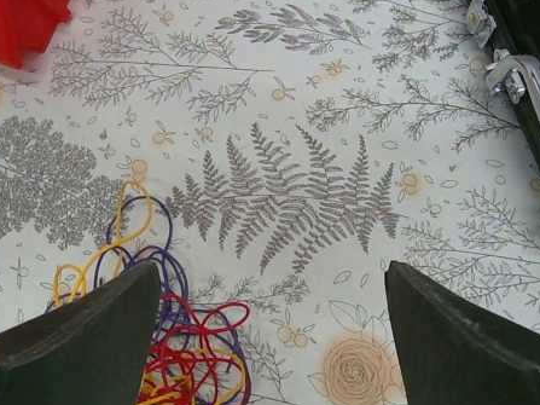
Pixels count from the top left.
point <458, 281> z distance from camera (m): 0.284
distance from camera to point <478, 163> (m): 0.300
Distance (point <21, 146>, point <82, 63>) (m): 0.076
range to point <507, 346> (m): 0.081
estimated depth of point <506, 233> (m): 0.287
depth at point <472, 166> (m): 0.300
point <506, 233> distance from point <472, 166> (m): 0.047
